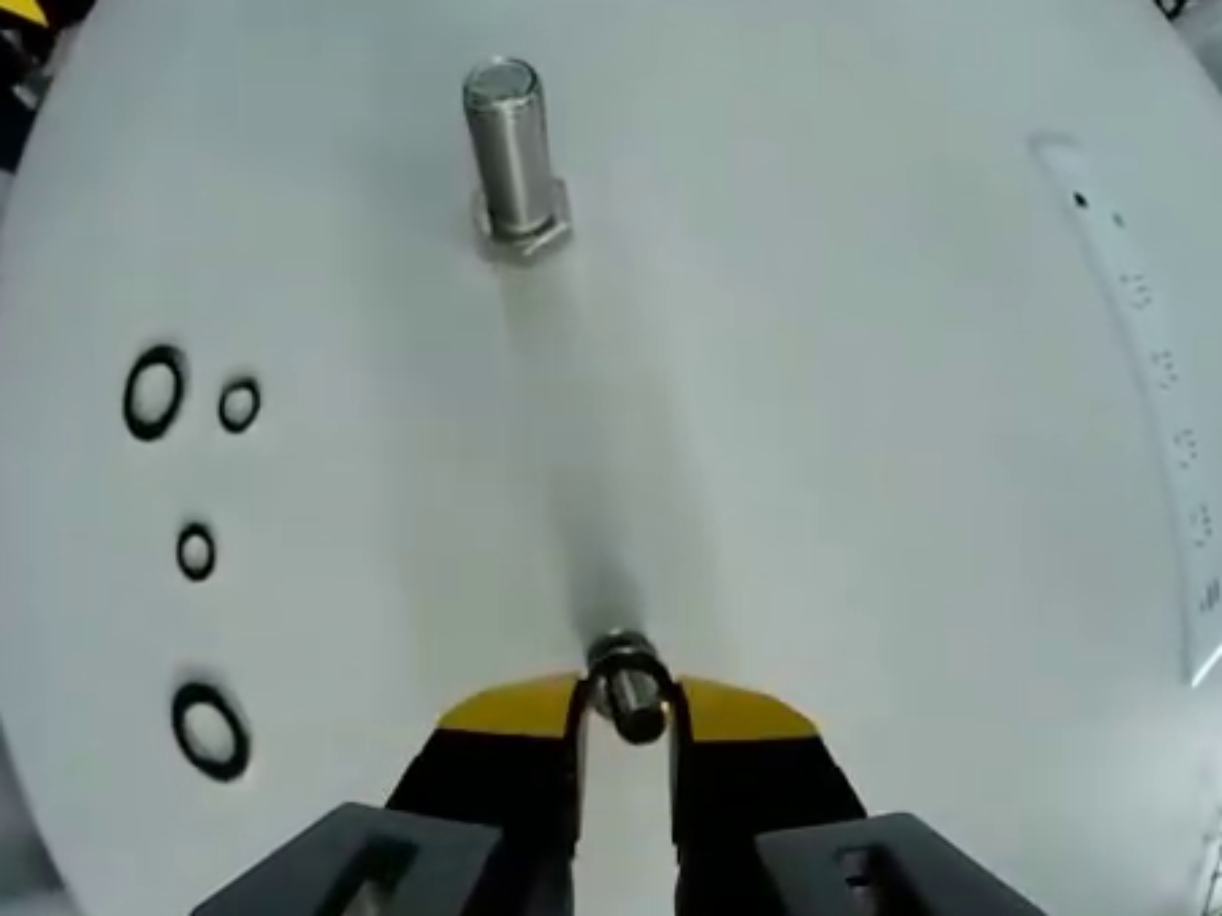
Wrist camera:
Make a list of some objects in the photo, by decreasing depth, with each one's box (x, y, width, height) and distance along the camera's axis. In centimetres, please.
- large silver bolt: [463, 57, 109, 206], 15.2 cm
- black rubber ring: [171, 680, 81, 103], 13.9 cm

